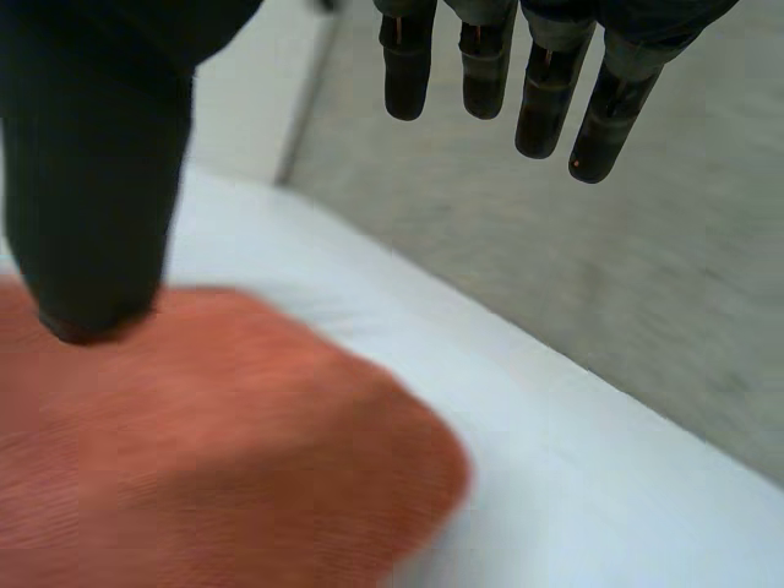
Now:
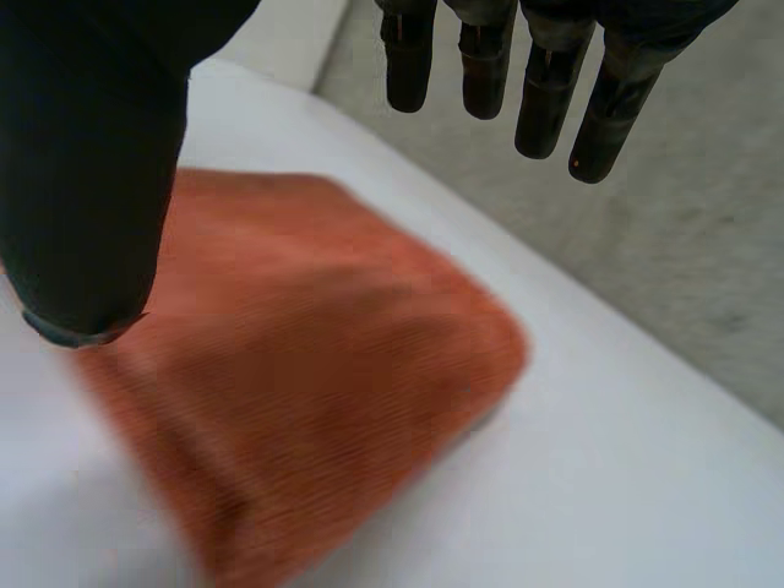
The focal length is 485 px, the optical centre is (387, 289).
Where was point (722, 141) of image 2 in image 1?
[689, 193]
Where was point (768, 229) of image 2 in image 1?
[756, 281]
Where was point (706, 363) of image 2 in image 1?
[716, 434]
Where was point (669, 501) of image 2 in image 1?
out of view
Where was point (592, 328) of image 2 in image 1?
[577, 410]
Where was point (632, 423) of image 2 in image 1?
[626, 537]
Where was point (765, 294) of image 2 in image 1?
[766, 352]
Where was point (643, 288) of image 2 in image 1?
[633, 355]
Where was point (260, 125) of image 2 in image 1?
[202, 223]
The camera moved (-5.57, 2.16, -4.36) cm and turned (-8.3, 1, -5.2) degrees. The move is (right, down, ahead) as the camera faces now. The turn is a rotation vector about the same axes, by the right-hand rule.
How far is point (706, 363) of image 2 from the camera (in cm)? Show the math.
Match in image 1: (716, 434)
Lens distortion: small
With the camera's turn undone = (716, 434) rotated by (8.3, -1, 5.2) degrees = (682, 386)
Shift in x = 682 - 706 = -24 px
Pixels from centre = 682 - 387 = 295 px
Depth = (focal length * move right - pixels from centre * move ahead) / shift = (485 * (-5.57) - 295 * (-4.36)) / (-24) = (-2701.45 - (-1286.2)) / (-24) = -1415.25 / (-24) = 59.0 cm
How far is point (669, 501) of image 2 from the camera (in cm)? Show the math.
Match in image 1: out of view, so can't triangulate
Depth by eye: about 30.2 cm
